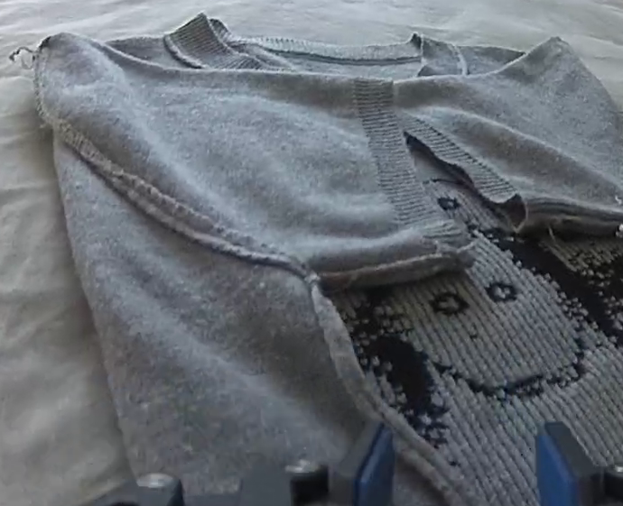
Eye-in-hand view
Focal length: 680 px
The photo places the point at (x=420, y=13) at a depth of 20.5 in.
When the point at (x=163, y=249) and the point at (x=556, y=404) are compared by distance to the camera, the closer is the point at (x=556, y=404).
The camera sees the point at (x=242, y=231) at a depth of 9.0 in.
